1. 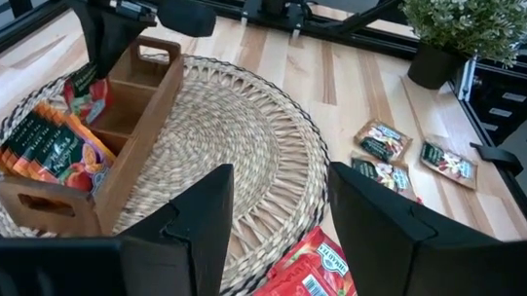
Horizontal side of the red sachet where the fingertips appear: right
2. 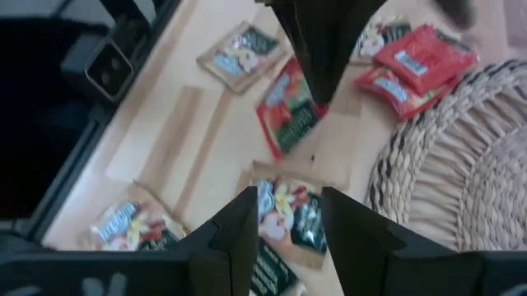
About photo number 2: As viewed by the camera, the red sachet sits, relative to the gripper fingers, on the right.
